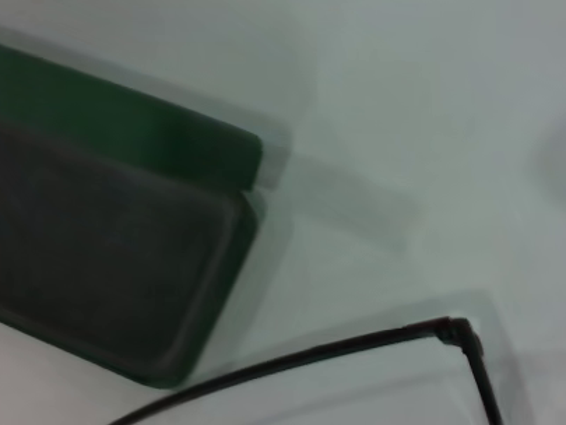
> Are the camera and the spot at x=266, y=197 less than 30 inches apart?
Yes
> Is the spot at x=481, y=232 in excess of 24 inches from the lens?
No
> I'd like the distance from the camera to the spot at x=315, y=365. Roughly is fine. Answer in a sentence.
It's 10 inches away.
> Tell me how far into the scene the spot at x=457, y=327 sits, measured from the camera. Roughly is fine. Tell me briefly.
10 inches from the camera.
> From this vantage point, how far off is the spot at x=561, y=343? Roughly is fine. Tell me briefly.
10 inches or so.
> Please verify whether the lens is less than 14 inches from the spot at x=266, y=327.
Yes
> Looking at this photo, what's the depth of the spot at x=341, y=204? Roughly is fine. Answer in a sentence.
The depth is 11 inches.
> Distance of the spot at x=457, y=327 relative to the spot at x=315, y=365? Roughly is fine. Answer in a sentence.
My estimate is 2 inches.
